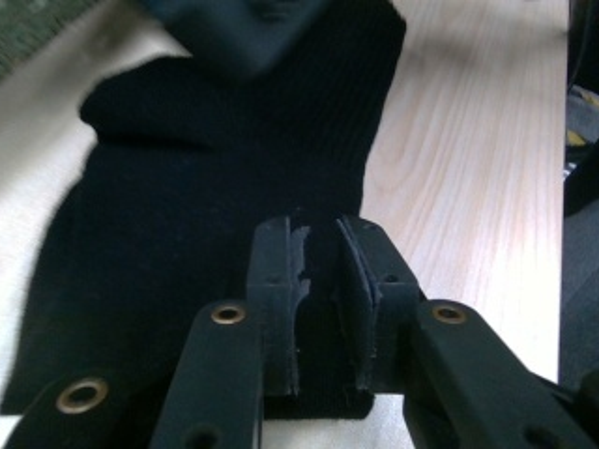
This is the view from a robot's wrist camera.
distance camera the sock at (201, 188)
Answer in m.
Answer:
0.114 meters, roughly.
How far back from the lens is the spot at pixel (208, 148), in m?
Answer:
The camera is 0.123 meters from the spot at pixel (208, 148).
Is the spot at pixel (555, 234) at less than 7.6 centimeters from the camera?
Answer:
No
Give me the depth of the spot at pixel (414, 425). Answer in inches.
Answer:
2.8 inches.
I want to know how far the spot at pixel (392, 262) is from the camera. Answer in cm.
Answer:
About 8.1 centimeters from the camera.
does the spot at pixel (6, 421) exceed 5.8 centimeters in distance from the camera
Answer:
Yes
